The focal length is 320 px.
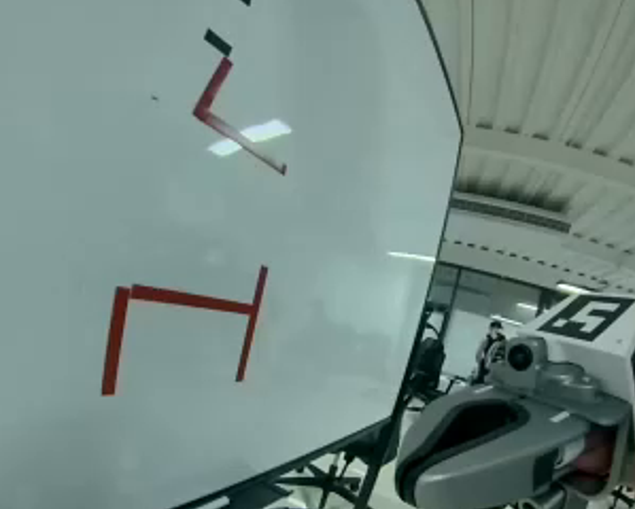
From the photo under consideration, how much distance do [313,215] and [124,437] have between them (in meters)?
0.304

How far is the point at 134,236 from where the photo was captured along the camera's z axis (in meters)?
0.211

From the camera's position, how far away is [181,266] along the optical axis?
0.803ft

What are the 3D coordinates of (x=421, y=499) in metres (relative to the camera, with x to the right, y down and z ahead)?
(0.052, 0.110, 0.117)

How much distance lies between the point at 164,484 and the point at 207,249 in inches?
8.84

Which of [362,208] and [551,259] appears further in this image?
[551,259]

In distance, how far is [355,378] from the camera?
552mm

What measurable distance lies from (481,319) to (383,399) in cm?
469.3

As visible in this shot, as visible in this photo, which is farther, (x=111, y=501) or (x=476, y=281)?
(x=476, y=281)

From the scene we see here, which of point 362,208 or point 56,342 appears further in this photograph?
point 362,208

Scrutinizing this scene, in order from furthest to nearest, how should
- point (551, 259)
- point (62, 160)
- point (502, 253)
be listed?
point (502, 253), point (551, 259), point (62, 160)

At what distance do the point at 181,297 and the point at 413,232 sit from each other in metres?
0.549

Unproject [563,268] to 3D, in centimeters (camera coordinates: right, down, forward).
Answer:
(358.3, -1.0, 420.3)

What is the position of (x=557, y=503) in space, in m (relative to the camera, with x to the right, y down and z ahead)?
(0.163, 0.146, 0.139)

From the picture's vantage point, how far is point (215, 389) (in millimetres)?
279

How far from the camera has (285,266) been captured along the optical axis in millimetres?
353

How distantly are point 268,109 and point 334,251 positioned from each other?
19.5 centimetres

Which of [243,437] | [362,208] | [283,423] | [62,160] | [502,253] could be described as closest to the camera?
[62,160]

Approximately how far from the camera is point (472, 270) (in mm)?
4839

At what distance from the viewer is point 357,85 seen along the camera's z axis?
0.440 m

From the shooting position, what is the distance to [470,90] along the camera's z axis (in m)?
2.316

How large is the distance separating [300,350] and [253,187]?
208 mm

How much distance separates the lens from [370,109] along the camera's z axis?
1.557 ft
